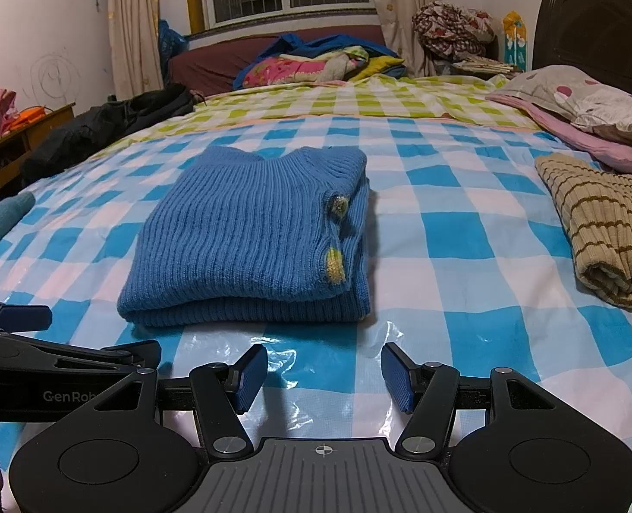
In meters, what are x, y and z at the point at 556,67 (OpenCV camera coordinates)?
(0.671, -0.553, 0.601)

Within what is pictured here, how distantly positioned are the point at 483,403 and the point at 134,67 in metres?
2.692

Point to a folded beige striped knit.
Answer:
[609, 238]

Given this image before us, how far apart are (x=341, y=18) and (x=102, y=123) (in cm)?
182.5

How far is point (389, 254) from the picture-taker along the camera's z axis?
0.780 ft

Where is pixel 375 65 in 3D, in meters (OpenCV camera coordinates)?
(0.338, -1.116, 1.618)

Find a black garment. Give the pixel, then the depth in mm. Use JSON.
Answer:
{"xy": [109, 126], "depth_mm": 806}

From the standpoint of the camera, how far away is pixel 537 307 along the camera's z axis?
0.180m

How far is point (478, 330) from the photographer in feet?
0.567

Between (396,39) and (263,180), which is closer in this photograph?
(263,180)

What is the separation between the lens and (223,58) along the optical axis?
1921 mm

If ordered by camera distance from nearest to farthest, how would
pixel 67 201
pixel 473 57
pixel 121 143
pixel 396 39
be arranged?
1. pixel 67 201
2. pixel 121 143
3. pixel 473 57
4. pixel 396 39

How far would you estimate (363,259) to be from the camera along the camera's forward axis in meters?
0.195

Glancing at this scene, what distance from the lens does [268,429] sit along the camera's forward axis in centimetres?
14.2

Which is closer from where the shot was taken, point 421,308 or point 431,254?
point 421,308

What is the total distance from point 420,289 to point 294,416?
0.379 ft

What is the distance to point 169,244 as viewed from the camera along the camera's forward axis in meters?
0.195

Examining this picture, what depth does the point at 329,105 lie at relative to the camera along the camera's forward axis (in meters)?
0.724

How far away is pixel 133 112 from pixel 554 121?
4.160 feet
